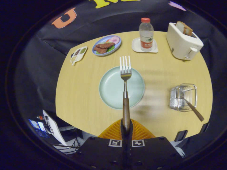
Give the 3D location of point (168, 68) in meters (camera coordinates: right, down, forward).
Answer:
(0.248, -0.092, 0.274)

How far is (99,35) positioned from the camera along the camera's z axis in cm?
59.3

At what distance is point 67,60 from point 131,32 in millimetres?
679

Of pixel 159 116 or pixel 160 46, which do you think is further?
pixel 160 46

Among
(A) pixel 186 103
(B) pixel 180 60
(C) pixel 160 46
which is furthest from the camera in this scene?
(C) pixel 160 46

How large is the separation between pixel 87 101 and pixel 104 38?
1.700 ft

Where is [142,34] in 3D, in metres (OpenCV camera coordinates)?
(0.102, -0.238, 0.225)

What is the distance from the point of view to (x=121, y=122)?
112mm

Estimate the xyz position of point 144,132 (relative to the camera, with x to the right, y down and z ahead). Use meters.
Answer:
(0.038, 0.075, 0.076)

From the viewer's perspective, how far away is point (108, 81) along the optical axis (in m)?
0.36

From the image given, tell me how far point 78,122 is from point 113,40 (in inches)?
25.64

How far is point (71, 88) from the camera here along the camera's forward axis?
0.47 m

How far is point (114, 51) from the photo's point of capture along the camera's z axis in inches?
16.62

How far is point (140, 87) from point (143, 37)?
24.7 centimetres

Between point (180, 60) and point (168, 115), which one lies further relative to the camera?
point (180, 60)

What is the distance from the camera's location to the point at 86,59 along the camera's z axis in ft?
1.63

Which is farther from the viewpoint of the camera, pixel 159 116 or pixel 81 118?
pixel 81 118

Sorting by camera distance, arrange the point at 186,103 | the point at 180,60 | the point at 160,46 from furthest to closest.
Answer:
the point at 160,46
the point at 180,60
the point at 186,103

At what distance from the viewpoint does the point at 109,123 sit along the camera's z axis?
31.2cm

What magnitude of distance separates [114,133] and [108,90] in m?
0.27

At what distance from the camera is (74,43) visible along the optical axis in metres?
0.68

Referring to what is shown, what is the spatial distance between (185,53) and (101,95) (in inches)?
17.63

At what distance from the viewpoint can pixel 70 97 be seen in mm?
454
